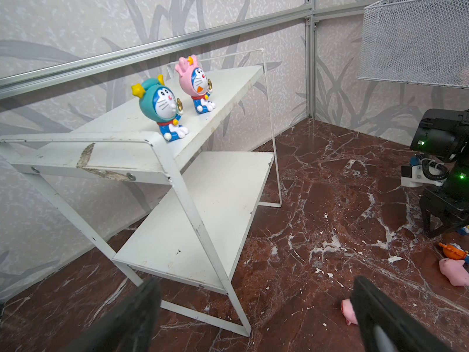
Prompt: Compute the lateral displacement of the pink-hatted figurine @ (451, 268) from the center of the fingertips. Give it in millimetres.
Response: 346mm to the right.

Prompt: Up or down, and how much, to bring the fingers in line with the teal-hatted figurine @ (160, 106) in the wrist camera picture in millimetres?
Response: 63mm up.

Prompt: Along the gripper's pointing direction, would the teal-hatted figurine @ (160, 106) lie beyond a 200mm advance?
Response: No.

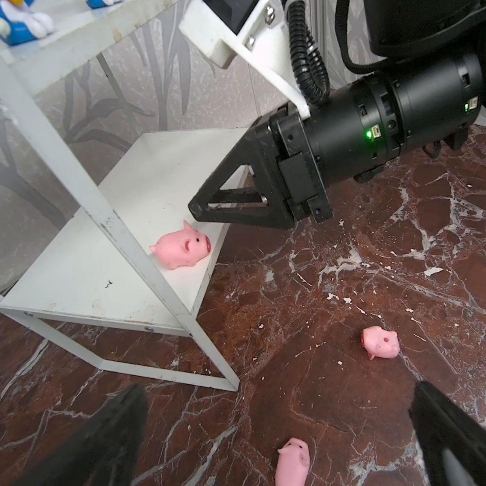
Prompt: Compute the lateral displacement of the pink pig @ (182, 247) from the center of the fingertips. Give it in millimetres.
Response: 83mm to the left.

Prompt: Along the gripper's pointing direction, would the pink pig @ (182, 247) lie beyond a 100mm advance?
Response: Yes.

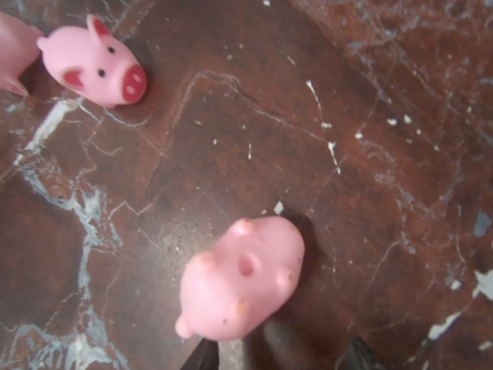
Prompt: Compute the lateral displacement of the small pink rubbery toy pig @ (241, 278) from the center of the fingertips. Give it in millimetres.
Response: 11mm to the left.

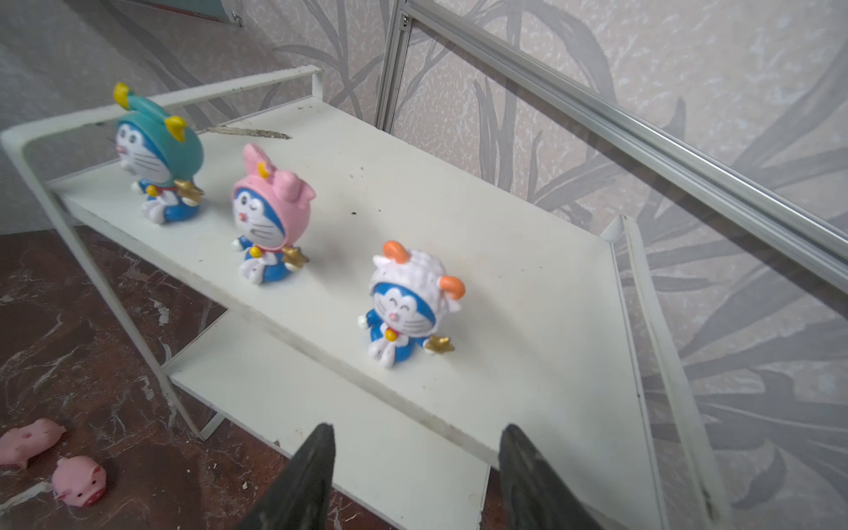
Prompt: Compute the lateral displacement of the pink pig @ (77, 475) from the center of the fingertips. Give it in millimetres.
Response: 330mm to the left.

